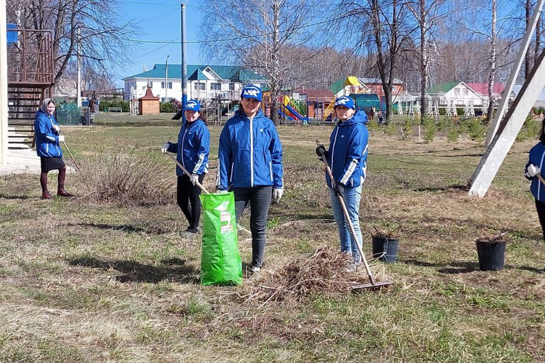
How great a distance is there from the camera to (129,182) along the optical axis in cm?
950

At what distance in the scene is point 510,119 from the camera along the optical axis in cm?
967

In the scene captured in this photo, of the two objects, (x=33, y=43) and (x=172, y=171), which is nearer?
(x=172, y=171)

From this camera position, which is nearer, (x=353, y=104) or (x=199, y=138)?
(x=353, y=104)

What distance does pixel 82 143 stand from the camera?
21359 mm

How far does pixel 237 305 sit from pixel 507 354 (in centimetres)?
201

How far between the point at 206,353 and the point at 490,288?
2748 millimetres

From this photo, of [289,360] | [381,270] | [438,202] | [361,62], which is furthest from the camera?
[361,62]

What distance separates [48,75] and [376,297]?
1759 cm

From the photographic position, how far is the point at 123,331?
4.06 metres

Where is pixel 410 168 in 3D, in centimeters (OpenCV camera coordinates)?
(341, -32, 1468)

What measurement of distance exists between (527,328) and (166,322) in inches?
102

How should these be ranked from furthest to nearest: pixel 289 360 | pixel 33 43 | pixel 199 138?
pixel 33 43, pixel 199 138, pixel 289 360

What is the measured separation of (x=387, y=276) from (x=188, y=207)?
9.58ft

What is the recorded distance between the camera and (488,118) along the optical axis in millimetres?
33062

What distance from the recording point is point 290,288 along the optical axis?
4922mm

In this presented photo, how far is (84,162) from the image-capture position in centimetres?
1073

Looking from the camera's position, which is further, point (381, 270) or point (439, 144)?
point (439, 144)

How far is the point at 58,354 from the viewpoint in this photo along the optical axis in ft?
11.8

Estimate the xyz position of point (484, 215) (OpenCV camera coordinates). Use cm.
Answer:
(309, 50, 867)

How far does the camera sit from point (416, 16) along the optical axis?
3312cm

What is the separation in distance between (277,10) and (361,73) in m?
9.85

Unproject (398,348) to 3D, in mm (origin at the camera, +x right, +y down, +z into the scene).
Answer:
(825, 1099, 3914)
